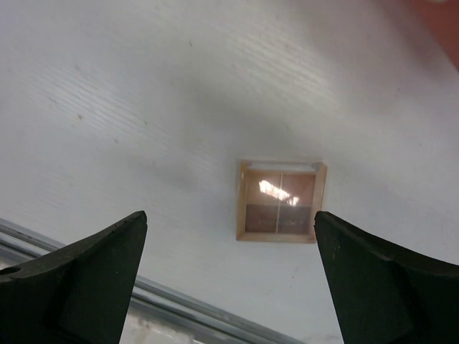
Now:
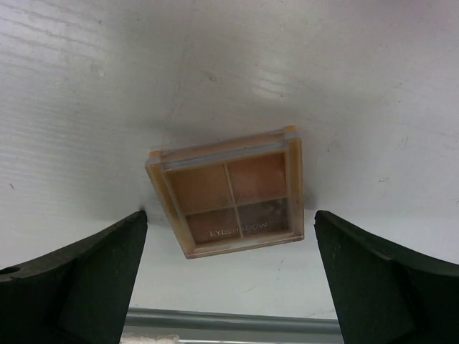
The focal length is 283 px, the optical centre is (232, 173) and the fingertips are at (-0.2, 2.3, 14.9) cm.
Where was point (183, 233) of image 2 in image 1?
[241, 218]
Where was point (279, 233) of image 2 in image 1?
[301, 234]
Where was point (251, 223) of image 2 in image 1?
[286, 219]
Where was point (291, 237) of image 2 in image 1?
[308, 240]
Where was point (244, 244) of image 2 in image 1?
[276, 238]
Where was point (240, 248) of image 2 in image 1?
[272, 240]
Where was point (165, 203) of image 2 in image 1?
[240, 190]
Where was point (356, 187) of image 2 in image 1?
[355, 214]
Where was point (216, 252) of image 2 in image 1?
[257, 238]
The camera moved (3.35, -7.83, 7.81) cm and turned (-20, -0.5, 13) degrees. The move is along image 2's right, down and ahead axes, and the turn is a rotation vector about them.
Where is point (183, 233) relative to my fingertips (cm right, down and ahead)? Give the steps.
Same point in image 1: (241, 218)
Lens distortion: small
Corrected for the turn = (241, 218) rotated by (20, 0.5, -13) degrees = (242, 116)
Disparity in y = 116 − 233 = -117 px
Pixels from centre = 116 − 173 = -57 px
Depth = (focal length × move down − pixels from centre × move ahead) ÷ disparity = (283 × (-7.83) − (-57) × 7.81) ÷ (-117) = (-2215.89 − (-445.17)) ÷ (-117) = -1770.72 ÷ (-117) = 15.1 cm
Right of the camera = (x − centre x) × depth ÷ focal length = (183 − 232) × 15.1 ÷ 283 = -2.6 cm
Down from the camera = (y − centre y) × depth ÷ focal length = (233 − 173) × 15.1 ÷ 283 = 3.2 cm
From the fingertips = (right, down, depth) − fingertips = (-2.6, 3.2, 15.1) − (-0.2, 2.3, 14.9) = (-2.4, 0.9, 0.2) cm
Between the fingers? maybe
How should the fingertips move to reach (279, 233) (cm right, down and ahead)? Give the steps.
Same point in image 1: (301, 234)
Lens distortion: small
Corrected for the turn = (301, 234) rotated by (20, 0.5, -13) degrees = (304, 118)
Disparity in y = 118 − 233 = -115 px
Pixels from centre = 118 − 173 = -55 px
Depth = (focal length × move down − pixels from centre × move ahead) ÷ disparity = (283 × (-7.83) − (-55) × 7.81) ÷ (-115) = (-2215.89 − (-429.55)) ÷ (-115) = -1786.34 ÷ (-115) = 15.5 cm
Right of the camera = (x − centre x) × depth ÷ focal length = (279 − 232) × 15.5 ÷ 283 = 2.6 cm
Down from the camera = (y − centre y) × depth ÷ focal length = (233 − 173) × 15.5 ÷ 283 = 3.3 cm
From the fingertips = (right, down, depth) − fingertips = (2.6, 3.3, 15.5) − (-0.2, 2.3, 14.9) = (2.8, 1.0, 0.6) cm
Between the fingers? maybe
